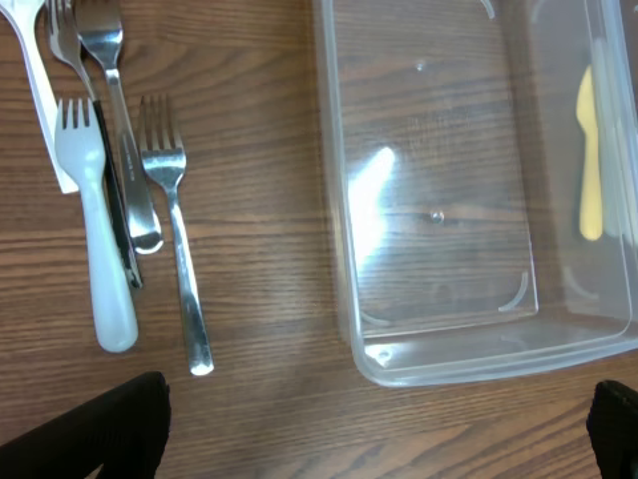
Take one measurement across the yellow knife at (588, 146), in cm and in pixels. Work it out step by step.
Physical size ~ 15.5 cm
Opposite edges: (587, 67), (591, 240)
Size in the image = sqrt((591 - 587)**2 + (240 - 67)**2) = 173 px
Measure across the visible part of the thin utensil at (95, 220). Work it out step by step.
Physical size ~ 15.7 cm
Opposite edges: (69, 101), (124, 350)
Size in the image = sqrt((124 - 69)**2 + (350 - 101)**2) = 255 px
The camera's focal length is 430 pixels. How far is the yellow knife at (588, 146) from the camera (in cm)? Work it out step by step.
Distance = focal length * physical size / size in the image = 430 * 15.5 / 173 = 38.5 cm
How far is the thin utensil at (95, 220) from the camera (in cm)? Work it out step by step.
Distance = focal length * physical size / size in the image = 430 * 15.7 / 255 = 26.5 cm
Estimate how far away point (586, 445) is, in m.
0.340
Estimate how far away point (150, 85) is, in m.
0.283
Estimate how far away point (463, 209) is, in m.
0.335
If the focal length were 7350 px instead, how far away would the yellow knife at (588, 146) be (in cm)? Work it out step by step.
Distance = focal length * physical size / size in the image = 7350 * 15.5 / 173 = 658.5 cm
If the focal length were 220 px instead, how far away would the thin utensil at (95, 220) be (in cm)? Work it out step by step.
Distance = focal length * physical size / size in the image = 220 * 15.7 / 255 = 13.5 cm
